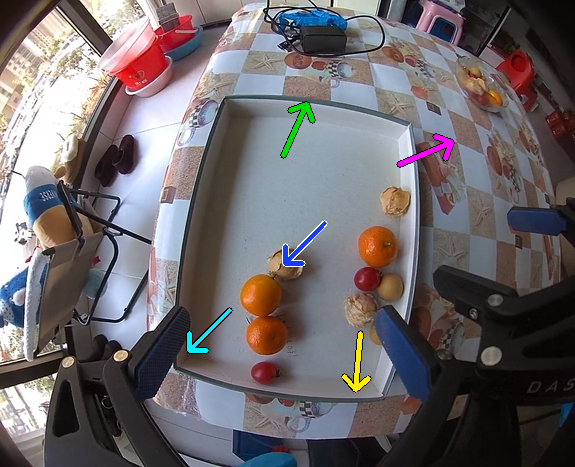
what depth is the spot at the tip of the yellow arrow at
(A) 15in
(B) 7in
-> B
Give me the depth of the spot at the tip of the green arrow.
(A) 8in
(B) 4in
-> A
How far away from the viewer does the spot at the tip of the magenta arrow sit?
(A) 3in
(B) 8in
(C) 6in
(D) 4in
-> B
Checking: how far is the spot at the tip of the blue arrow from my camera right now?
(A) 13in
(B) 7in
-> B
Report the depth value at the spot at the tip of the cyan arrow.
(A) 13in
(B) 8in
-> B
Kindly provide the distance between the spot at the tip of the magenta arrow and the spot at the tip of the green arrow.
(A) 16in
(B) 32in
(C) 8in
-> C
